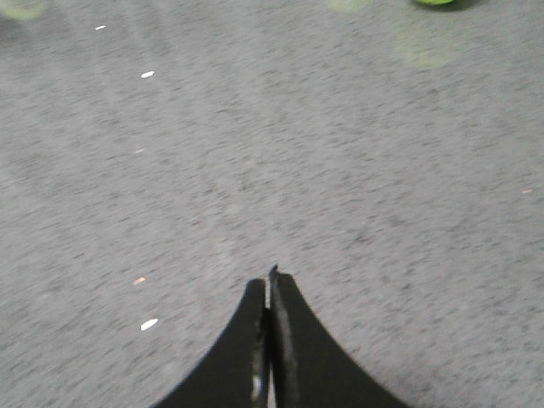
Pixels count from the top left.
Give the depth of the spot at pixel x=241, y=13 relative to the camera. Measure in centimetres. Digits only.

41.5

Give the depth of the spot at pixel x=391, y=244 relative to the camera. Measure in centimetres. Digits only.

24.5

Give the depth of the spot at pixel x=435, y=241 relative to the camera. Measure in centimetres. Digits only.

24.3

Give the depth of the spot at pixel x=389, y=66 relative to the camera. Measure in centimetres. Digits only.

33.9

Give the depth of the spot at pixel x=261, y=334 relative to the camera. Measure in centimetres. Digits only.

8.6

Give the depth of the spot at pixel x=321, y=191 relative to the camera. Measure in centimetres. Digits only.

27.3

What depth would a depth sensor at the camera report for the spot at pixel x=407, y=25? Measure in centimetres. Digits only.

36.9

